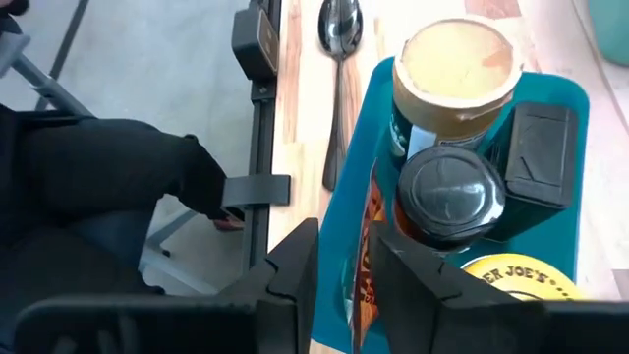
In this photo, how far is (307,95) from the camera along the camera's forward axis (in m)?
0.300

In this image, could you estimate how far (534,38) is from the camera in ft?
0.920

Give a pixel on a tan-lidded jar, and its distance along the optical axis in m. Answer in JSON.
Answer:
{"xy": [457, 63], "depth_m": 0.154}

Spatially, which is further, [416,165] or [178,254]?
[178,254]

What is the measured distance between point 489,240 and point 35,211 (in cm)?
75.6

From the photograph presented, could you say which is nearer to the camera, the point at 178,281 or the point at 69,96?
the point at 69,96

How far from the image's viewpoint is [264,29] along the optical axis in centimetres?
28.5

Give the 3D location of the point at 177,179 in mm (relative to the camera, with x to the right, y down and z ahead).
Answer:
(-289, 0, 674)

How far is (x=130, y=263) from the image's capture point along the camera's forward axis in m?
0.655

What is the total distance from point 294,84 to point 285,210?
127mm

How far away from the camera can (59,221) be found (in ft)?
2.099

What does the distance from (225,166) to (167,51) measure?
2.483ft

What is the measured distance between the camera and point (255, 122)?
11.83 inches

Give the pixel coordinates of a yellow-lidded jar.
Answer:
[511,286]

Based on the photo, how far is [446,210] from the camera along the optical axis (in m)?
0.132

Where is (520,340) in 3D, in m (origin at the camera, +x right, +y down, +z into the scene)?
(0.025, 0.020, 0.039)

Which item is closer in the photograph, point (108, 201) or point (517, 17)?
point (517, 17)

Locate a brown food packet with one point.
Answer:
(364,258)

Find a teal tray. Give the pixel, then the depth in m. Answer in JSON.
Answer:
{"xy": [363, 120], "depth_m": 0.204}

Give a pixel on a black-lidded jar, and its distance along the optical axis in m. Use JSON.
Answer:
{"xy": [454, 198], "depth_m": 0.133}

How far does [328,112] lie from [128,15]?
6.451 feet

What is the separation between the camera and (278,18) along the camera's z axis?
1.138 feet
